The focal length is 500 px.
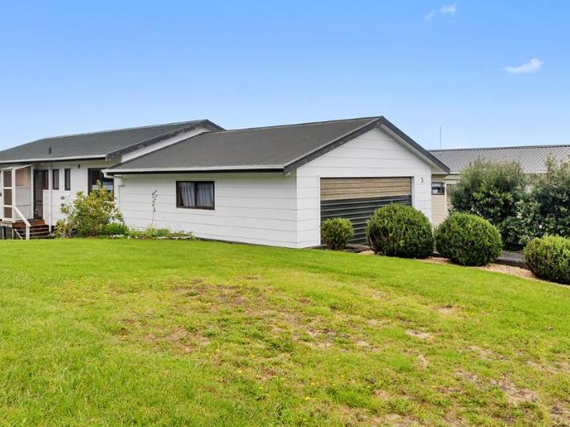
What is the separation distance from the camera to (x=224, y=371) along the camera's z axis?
16.3 ft

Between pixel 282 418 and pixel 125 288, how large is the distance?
196 inches

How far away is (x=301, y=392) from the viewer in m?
4.54

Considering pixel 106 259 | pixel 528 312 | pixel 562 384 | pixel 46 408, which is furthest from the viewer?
pixel 106 259

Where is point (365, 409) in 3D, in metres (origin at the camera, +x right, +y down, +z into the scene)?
(0.71, 1.70, 4.26)

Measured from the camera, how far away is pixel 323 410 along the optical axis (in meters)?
4.22

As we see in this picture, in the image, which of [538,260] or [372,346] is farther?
[538,260]

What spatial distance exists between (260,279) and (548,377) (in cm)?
533

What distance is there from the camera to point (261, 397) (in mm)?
4431

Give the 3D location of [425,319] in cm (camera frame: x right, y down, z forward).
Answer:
(205, 155, 699)

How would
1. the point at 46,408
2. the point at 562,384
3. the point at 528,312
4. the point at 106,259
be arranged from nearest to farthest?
1. the point at 46,408
2. the point at 562,384
3. the point at 528,312
4. the point at 106,259

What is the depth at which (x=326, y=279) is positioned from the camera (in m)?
9.30

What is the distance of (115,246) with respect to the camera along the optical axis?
14.1 metres

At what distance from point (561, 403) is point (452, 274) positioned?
5895mm

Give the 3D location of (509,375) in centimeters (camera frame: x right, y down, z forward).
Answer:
(246, 178, 513)

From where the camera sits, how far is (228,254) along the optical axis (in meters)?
12.6

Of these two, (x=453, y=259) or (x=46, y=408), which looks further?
(x=453, y=259)

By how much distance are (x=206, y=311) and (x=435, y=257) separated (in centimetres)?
855

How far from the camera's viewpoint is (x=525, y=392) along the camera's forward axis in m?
4.70

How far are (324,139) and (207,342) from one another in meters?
10.9

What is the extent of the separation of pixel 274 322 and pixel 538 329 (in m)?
3.87

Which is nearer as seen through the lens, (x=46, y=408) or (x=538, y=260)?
(x=46, y=408)

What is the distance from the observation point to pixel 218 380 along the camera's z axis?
4.76m
